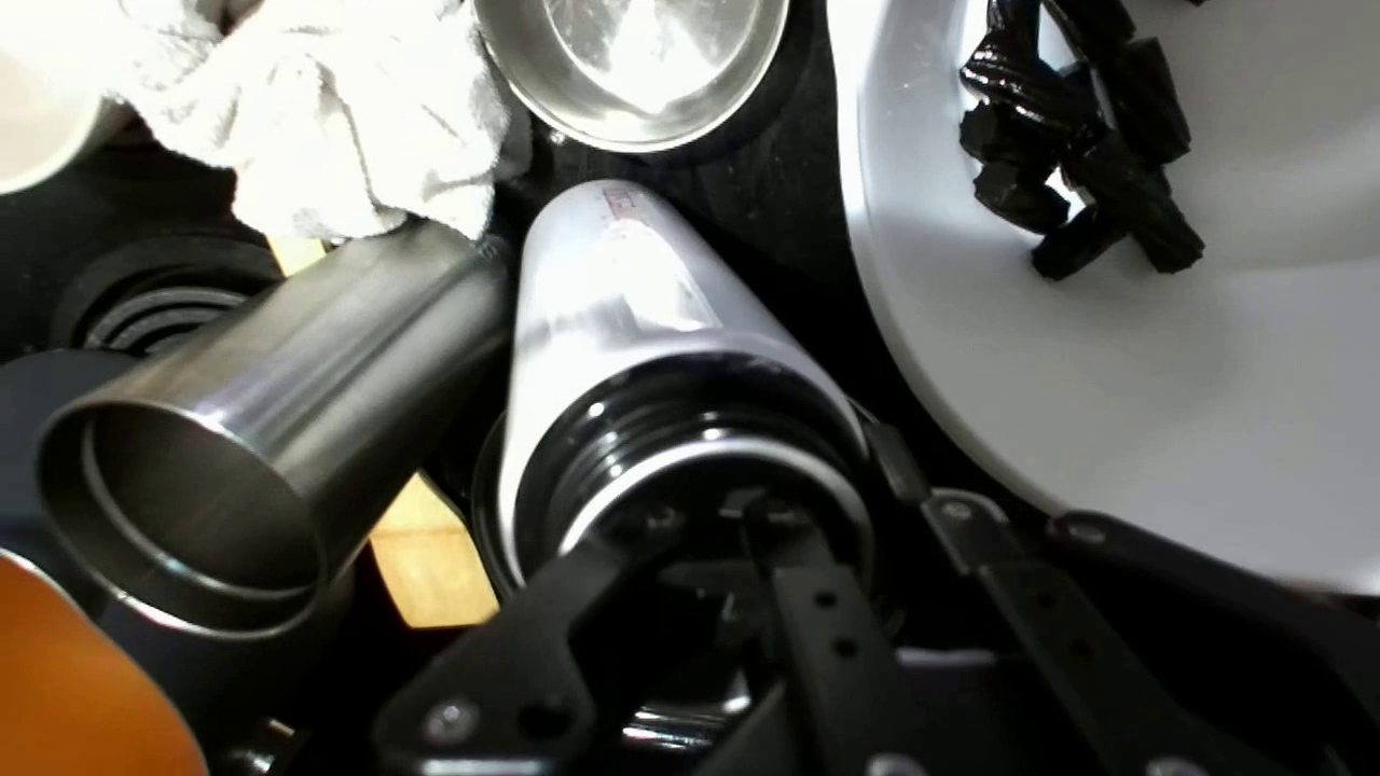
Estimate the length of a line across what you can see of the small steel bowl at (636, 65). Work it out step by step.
True size ≈ 9.4 cm
Edges: (505, 77), (764, 77)
Apparent size = 764 − 505 = 259 px
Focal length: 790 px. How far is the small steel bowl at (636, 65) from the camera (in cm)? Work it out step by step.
Distance = focal length × true size ÷ apparent size = 790 × 9.4 ÷ 259 = 28.7 cm
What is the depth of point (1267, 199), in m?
0.292
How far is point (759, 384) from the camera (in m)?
0.150
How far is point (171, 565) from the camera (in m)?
0.224
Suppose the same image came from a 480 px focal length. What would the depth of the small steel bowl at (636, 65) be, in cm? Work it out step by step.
Distance = focal length × true size ÷ apparent size = 480 × 9.4 ÷ 259 = 17.4 cm
